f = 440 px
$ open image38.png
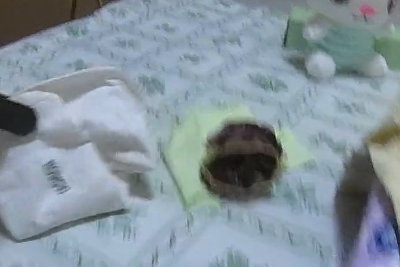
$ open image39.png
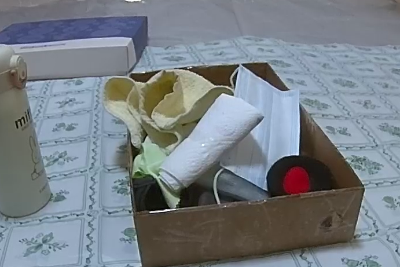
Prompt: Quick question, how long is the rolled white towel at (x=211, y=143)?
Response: 11.7 cm

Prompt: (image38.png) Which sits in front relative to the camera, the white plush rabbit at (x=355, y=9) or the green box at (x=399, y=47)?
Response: the white plush rabbit

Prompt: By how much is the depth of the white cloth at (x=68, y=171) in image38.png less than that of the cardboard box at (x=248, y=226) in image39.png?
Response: 12.1 cm

